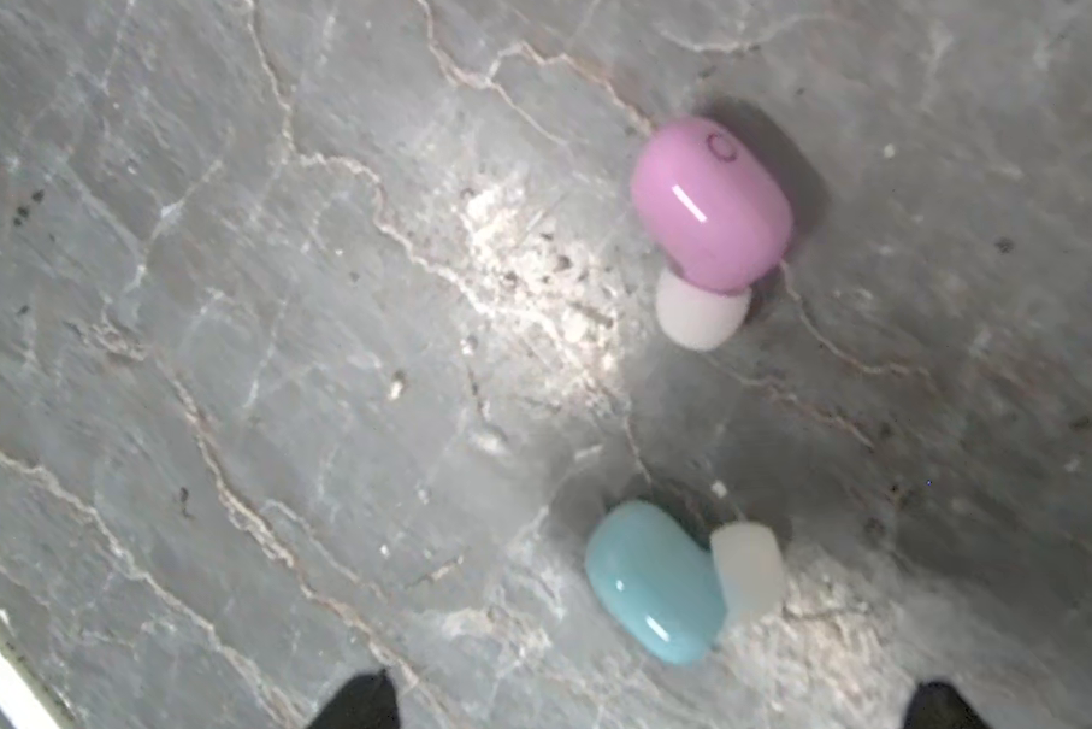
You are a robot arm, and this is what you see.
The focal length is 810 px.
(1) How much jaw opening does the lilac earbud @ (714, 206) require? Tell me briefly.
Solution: The lilac earbud @ (714, 206): about 17 millimetres.
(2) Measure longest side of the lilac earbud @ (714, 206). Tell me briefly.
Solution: Around 25 millimetres, longest side.
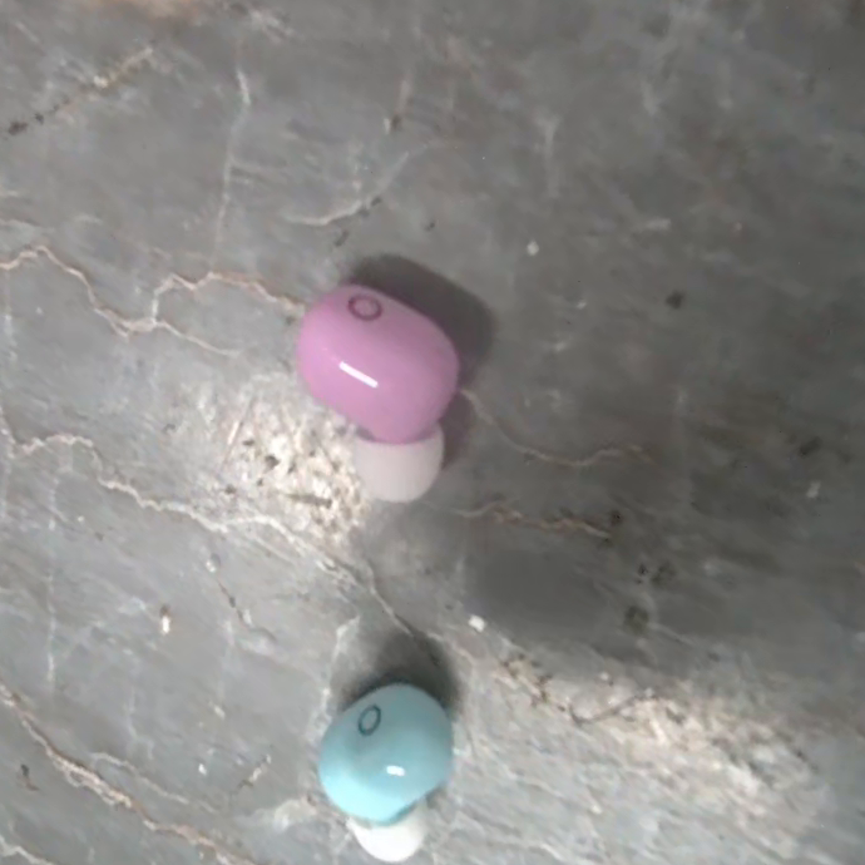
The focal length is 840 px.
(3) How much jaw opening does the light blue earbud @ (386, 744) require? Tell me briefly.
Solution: The light blue earbud @ (386, 744): about 18 millimetres.
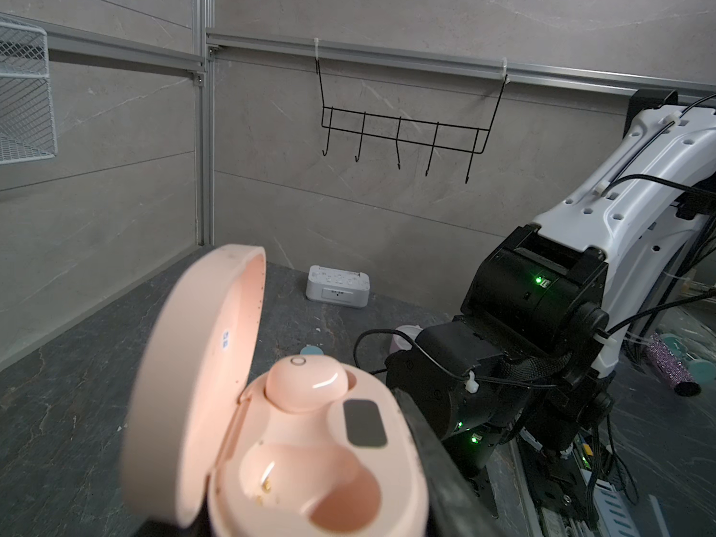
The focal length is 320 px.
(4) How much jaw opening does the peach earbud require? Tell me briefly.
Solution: The peach earbud: about 13 millimetres.
